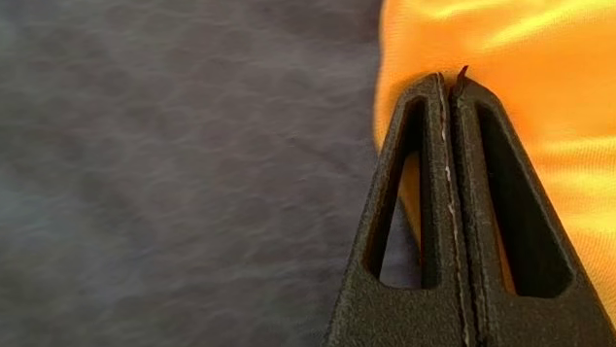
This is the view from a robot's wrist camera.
Pixel (400, 345) appears at a camera distance of 0.078 m.
The camera sees pixel (587, 6) at a depth of 0.115 m.
The distance between the lens and pixel (84, 248) is 0.125 m.
Of pixel (139, 1) and pixel (602, 342), the camera is farther from pixel (139, 1).
The distance from pixel (602, 342) to pixel (207, 334) is 0.070 m.
From the lens, pixel (237, 17) is about 0.132 m away.
The z-distance from the camera to pixel (207, 334) is 0.119 m.
